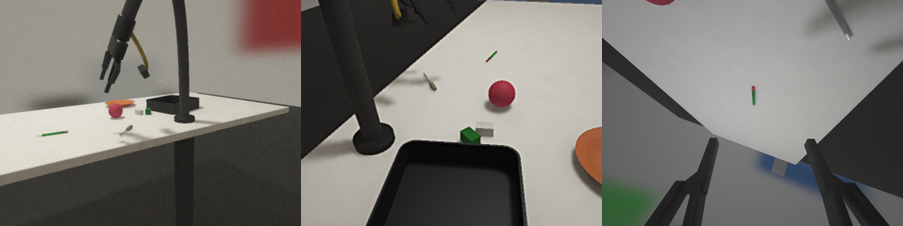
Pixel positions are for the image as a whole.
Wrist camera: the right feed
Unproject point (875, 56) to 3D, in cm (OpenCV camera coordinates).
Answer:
(18.0, -8.2, 18.0)

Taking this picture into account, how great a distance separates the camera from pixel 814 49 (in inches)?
8.02

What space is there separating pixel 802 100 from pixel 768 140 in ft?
1.473

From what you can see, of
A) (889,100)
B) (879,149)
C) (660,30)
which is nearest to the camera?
(660,30)

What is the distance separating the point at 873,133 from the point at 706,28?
6.709ft

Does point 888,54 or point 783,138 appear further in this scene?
point 783,138

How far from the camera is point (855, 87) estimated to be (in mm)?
234

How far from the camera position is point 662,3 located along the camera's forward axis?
0.180 m

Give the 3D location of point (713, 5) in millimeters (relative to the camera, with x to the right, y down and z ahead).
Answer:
(-64, -179, 205)

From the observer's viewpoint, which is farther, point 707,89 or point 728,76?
point 707,89

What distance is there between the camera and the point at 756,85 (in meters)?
0.342

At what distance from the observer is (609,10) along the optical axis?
1.013 feet

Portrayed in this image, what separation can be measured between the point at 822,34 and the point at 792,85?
0.121 m

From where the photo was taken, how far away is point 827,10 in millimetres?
159

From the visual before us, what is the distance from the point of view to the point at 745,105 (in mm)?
460

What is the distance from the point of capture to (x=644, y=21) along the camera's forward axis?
0.298m

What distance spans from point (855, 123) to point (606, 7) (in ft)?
6.561
